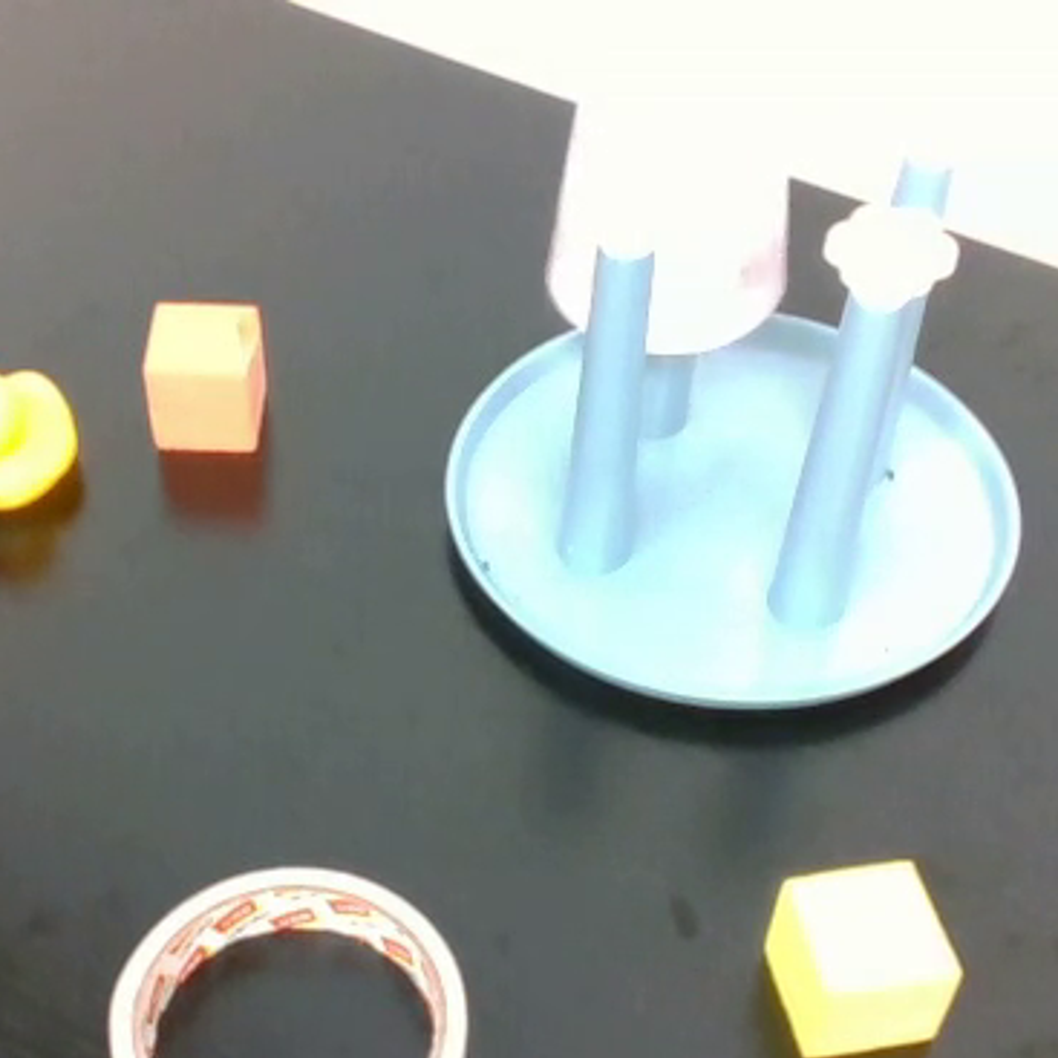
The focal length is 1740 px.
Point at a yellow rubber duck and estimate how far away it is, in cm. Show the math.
Position in the image: (4, 430)
Opposite edges: (4, 376), (4, 508)
Size in the image = 508 - 376 = 132 px
Real size ≈ 4.5 cm
Distance from the camera = focal length × real size / size in the image = 1740 × 4.5 / 132 = 59.3 cm
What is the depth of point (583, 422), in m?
0.540
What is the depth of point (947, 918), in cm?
48.3
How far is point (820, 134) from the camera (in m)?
0.722
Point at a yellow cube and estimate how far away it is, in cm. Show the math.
Position in the image: (857, 949)
Opposite edges: (847, 868), (877, 1047)
Size in the image = √((877 - 847)² + (1047 - 868)²) = 181 px
Real size ≈ 4.7 cm
Distance from the camera = focal length × real size / size in the image = 1740 × 4.7 / 181 = 45.2 cm
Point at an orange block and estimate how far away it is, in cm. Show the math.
Position in the image: (203, 367)
Opposite edges: (204, 304), (204, 451)
Size in the image = 451 - 304 = 147 px
Real size ≈ 5.3 cm
Distance from the camera = focal length × real size / size in the image = 1740 × 5.3 / 147 = 62.7 cm
